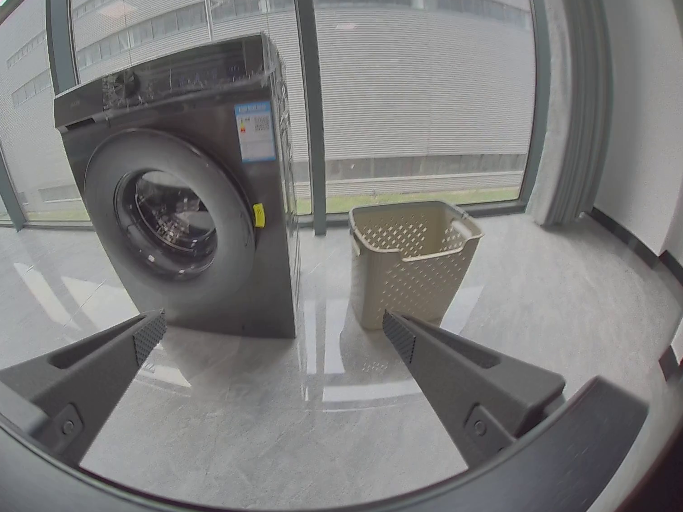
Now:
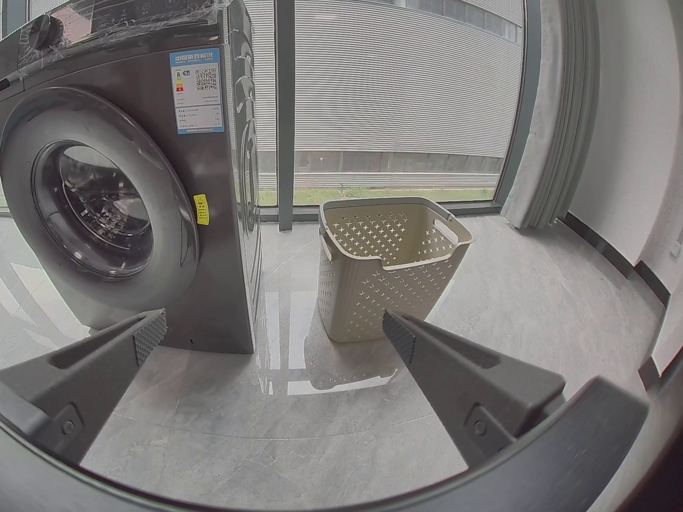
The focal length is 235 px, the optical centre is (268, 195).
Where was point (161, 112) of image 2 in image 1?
[229, 147]
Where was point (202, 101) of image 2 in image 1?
[259, 138]
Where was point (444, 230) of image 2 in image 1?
[460, 227]
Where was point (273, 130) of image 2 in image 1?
[305, 141]
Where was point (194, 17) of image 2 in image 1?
[251, 81]
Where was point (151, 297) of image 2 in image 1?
[211, 292]
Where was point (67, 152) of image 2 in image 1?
[145, 176]
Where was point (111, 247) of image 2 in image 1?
[179, 251]
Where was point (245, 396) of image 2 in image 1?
[289, 375]
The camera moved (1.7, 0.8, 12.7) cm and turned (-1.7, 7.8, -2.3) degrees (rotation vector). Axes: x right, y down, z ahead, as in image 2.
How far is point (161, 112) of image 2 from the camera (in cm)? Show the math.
In image 1: (229, 147)
Lens distortion: too large to triangulate
Depth by eye ≈ 29.7 cm
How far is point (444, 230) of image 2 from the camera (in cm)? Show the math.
In image 1: (460, 227)
Lens distortion: too large to triangulate
Depth by eye ≈ 58.0 cm
